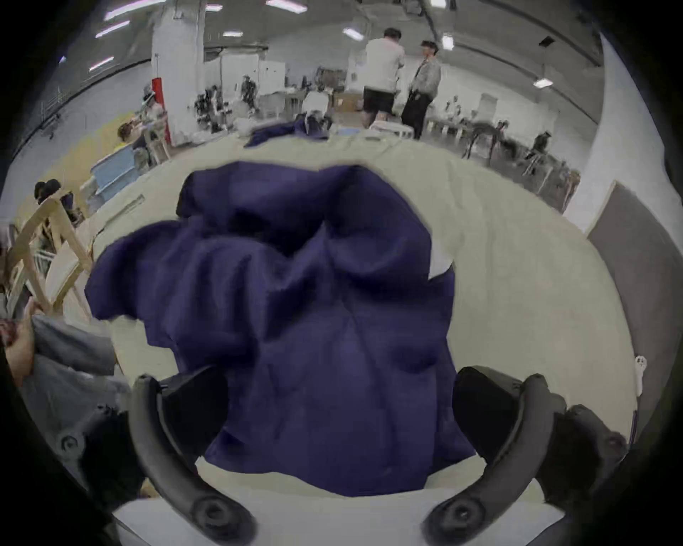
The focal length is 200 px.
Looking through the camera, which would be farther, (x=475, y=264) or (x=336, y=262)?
(x=475, y=264)

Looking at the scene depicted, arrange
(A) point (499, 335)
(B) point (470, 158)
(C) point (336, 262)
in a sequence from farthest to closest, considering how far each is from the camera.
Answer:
(B) point (470, 158), (A) point (499, 335), (C) point (336, 262)

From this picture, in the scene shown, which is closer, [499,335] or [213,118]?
[499,335]

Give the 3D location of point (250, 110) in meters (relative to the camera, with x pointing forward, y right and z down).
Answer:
(2.689, -1.691, -3.040)

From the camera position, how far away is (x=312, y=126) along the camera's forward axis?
620mm

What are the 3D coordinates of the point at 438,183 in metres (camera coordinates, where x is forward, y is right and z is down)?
(0.448, 0.248, -0.232)

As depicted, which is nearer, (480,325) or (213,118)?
(480,325)

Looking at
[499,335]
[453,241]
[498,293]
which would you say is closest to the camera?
[499,335]

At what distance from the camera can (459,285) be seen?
0.240 metres

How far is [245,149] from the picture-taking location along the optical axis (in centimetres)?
58.4

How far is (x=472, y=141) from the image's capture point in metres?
2.024

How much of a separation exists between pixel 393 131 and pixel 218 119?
305.4 centimetres

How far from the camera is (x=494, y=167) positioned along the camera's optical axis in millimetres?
2923

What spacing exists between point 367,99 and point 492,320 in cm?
293.7

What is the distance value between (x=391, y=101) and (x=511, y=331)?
9.544 ft

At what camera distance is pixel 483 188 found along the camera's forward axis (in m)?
0.487

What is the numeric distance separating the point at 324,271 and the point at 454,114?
914.5 centimetres

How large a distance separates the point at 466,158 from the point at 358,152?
2780 mm

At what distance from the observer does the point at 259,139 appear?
0.603 metres

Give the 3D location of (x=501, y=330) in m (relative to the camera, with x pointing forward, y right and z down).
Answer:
(0.198, 0.201, 0.072)

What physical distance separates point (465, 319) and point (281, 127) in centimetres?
86.2

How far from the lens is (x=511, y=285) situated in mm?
246

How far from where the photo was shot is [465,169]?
1.984ft
